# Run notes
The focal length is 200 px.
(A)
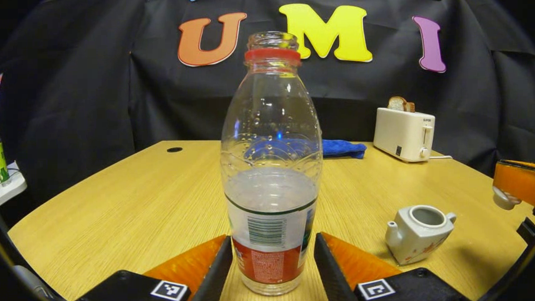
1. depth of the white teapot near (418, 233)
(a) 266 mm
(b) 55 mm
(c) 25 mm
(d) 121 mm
(d) 121 mm
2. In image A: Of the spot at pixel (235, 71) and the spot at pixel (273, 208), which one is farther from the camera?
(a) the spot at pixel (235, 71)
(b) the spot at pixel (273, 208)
(a) the spot at pixel (235, 71)
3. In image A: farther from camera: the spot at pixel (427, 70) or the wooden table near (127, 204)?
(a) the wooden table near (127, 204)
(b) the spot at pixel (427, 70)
(b) the spot at pixel (427, 70)
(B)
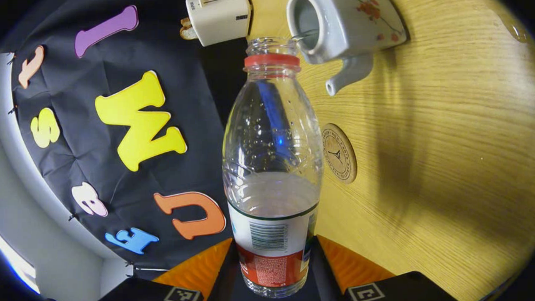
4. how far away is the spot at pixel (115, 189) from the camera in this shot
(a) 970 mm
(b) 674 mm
(b) 674 mm
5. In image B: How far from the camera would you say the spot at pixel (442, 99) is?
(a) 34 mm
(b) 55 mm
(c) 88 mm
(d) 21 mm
(c) 88 mm
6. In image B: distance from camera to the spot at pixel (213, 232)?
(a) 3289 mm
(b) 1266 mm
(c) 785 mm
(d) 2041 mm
(c) 785 mm
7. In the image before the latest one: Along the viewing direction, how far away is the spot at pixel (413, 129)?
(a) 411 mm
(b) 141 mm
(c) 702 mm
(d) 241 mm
(a) 411 mm
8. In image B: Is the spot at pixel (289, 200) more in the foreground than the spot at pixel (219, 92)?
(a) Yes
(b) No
(a) Yes
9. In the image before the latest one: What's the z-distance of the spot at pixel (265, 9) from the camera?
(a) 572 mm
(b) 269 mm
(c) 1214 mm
(a) 572 mm
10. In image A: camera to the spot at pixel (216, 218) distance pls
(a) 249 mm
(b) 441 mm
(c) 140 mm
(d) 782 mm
(a) 249 mm
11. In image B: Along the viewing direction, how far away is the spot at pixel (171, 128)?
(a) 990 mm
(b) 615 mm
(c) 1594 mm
(b) 615 mm
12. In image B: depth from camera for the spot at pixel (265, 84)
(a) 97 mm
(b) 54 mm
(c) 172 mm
(a) 97 mm
